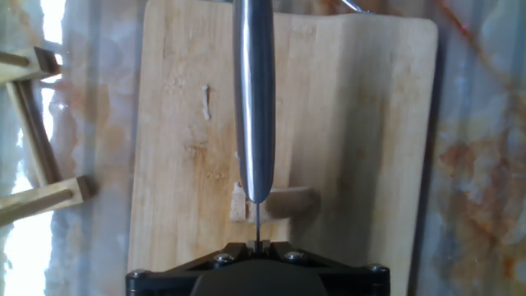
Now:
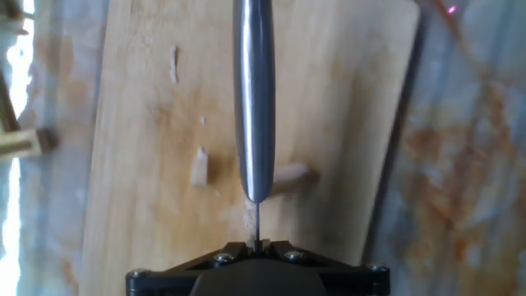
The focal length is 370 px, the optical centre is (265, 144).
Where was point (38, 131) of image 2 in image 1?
[78, 178]
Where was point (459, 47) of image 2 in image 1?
[480, 61]
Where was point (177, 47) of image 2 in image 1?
[208, 86]
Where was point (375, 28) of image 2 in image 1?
[397, 50]
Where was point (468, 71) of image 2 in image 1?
[492, 84]
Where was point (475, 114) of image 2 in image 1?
[505, 125]
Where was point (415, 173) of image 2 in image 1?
[452, 190]
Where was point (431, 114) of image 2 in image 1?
[461, 129]
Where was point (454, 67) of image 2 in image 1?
[478, 80]
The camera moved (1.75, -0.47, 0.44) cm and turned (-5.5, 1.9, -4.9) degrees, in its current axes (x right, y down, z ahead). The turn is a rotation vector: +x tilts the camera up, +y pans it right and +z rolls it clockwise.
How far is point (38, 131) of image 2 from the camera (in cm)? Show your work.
Same point in image 1: (78, 178)
Lens distortion: small
Corrected for the turn = (78, 178) rotated by (5.5, -1.9, 4.9) degrees = (62, 126)
Shift in x = 62 - 38 = 24 px
Pixels from centre = 62 - 265 = -203 px
Depth = (focal length × move right - pixels from centre × move ahead) / shift = (370 × 1.75 - (-203) × 0.44) / 24 = (647.5 - (-89.32)) / 24 = 736.82 / 24 = 30.7 cm
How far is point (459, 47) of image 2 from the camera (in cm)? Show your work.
Same point in image 1: (480, 61)
Lens distortion: small
Corrected for the turn = (480, 61) rotated by (5.5, -1.9, 4.9) degrees = (477, 43)
Shift in x = 477 - 459 = 18 px
Pixels from centre = 477 - 265 = 212 px
Depth = (focal length × move right - pixels from centre × move ahead) / shift = (370 × 1.75 - 212 × 0.44) / 18 = (647.5 - 93.28) / 18 = 554.22 / 18 = 30.8 cm
